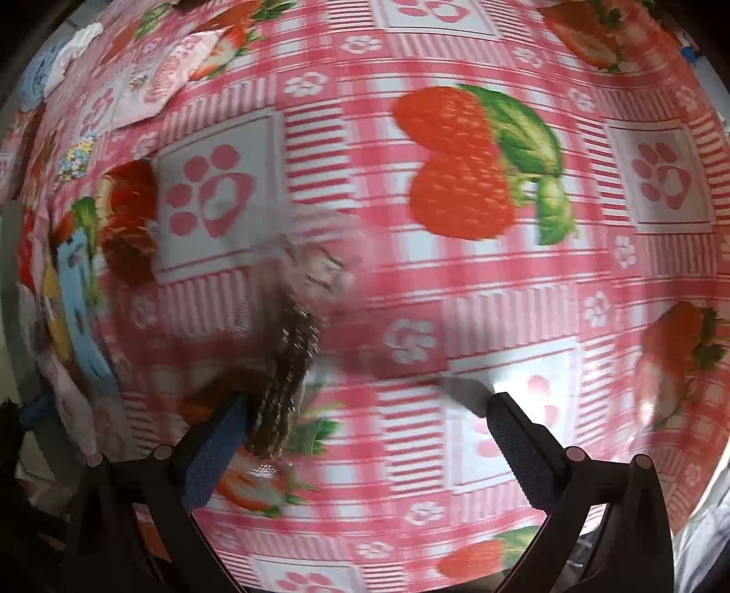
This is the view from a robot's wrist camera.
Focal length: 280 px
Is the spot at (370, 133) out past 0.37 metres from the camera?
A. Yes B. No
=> B
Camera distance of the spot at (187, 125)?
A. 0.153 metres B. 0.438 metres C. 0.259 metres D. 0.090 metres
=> A
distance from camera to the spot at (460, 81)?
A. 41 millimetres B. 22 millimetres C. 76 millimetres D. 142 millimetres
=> D
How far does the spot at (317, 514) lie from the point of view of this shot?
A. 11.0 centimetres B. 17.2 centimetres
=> B
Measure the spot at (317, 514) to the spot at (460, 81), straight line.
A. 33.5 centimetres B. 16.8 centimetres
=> A
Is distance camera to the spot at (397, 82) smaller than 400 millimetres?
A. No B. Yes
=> B
